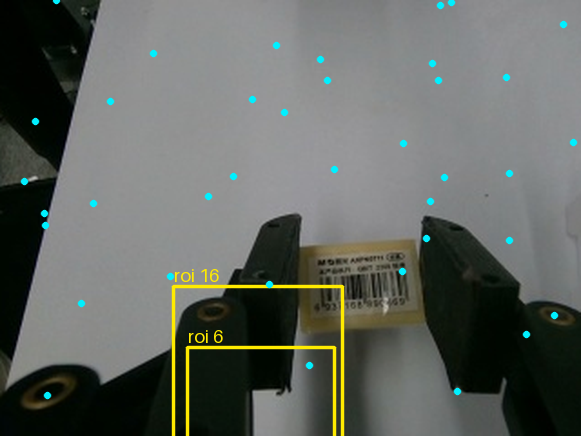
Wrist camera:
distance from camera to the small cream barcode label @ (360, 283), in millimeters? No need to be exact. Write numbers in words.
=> eighty-six millimetres
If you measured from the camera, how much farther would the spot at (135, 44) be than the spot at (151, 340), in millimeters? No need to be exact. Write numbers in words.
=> fifty-three millimetres
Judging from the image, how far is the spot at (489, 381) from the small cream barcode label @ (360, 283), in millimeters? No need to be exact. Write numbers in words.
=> thirty-one millimetres
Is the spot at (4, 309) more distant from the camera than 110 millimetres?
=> yes
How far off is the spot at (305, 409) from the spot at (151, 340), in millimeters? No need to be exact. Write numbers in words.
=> fifty-four millimetres
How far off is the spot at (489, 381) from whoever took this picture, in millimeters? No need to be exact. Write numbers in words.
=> sixty-eight millimetres
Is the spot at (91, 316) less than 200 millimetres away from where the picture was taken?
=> yes
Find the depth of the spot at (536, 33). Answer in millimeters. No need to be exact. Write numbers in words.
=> one hundred fifty-four millimetres
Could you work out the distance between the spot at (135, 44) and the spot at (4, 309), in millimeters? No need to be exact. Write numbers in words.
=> one hundred seventy-four millimetres
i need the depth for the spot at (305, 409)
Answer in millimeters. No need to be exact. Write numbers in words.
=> one hundred sixteen millimetres
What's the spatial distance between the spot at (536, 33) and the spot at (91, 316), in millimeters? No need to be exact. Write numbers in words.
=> two hundred one millimetres
